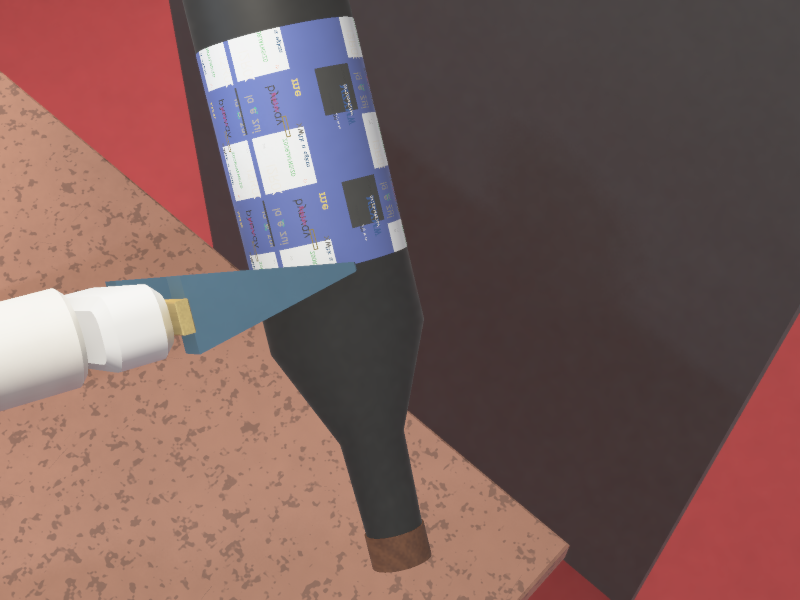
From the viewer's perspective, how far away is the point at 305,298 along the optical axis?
59.2cm

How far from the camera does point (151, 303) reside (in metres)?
0.531

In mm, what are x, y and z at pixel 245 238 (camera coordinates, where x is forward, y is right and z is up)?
(609, -72, 29)

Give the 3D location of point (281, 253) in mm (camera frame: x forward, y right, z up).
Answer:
(592, -54, 21)

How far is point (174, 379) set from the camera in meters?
0.985

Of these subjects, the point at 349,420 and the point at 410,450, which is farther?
the point at 410,450

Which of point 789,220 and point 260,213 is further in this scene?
point 789,220

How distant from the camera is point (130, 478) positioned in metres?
0.943

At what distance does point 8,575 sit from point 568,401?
699 millimetres

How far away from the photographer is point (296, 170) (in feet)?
1.915

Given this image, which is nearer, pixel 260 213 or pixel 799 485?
pixel 260 213

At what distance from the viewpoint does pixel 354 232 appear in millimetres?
591

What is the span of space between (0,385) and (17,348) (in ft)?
0.054

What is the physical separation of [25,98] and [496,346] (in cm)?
59.6

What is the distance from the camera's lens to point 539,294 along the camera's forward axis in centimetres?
131.6

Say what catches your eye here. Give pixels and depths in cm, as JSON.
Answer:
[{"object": "bottle", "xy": [318, 215], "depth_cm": 58.6}]

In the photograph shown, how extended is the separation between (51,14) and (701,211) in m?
1.503

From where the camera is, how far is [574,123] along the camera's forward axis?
108.3cm
